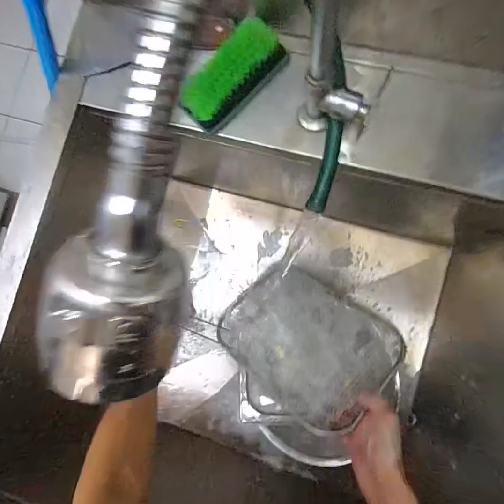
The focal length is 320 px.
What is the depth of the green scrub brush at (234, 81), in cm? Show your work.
Edge pixels: (274, 30), (190, 119)
Physical size across the view ≈ 13.5 cm
Apparent size = √((274 - 190)² + (119 - 30)²) = 122 px
Depth = focal length × physical size / apparent size = 320 × 13.5 / 122 = 35.4 cm
